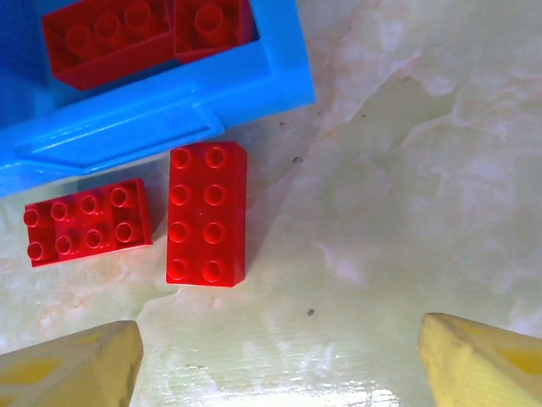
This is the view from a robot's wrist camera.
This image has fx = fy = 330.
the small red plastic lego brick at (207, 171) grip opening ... 3.4 cm
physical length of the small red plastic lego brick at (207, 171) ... 6.1 cm
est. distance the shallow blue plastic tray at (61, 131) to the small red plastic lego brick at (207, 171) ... 5.6 cm
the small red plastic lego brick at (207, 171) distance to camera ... 14.4 cm
